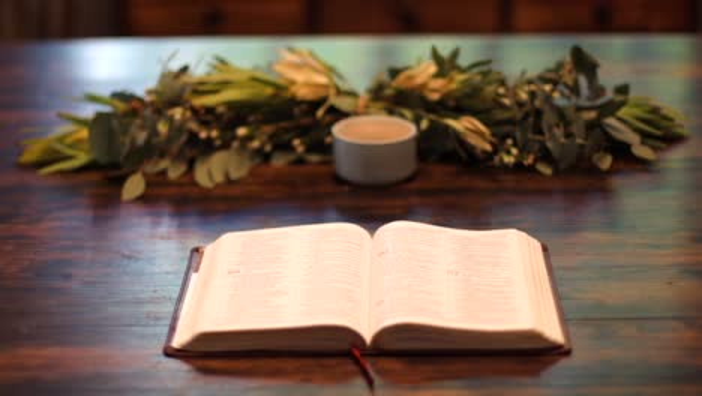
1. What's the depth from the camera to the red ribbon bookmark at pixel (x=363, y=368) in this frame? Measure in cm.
around 118.9 centimetres
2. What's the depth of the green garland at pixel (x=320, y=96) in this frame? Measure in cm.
around 154.6 centimetres
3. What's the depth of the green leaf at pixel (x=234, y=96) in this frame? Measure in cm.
around 155.1 centimetres
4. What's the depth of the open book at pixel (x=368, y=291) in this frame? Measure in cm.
around 124.8 centimetres
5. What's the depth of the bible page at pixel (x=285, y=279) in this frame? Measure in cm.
around 125.9 centimetres
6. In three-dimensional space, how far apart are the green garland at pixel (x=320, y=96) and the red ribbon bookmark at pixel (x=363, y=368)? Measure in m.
around 0.427 metres
